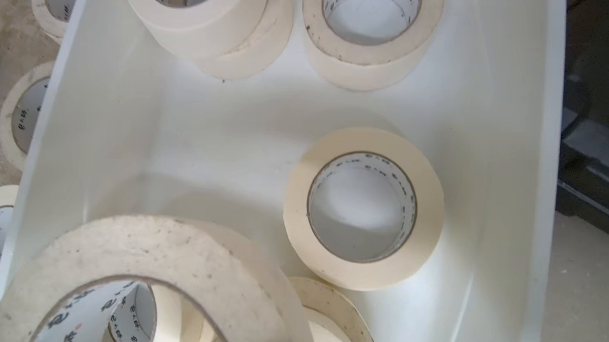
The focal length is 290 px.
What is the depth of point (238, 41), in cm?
25.4
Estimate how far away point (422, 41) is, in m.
0.233
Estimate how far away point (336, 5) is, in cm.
28.7
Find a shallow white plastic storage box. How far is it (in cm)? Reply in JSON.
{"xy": [157, 139], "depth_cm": 29.9}
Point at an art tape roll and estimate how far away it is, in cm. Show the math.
Position in the image: (363, 57)
Opposite edges: (303, 20), (439, 20)
Apparent span = 439 − 303 = 136 px
Real span ≈ 10.8 cm
Distance = focal length × real span / apparent span = 290 × 10.8 / 136 = 23.0 cm
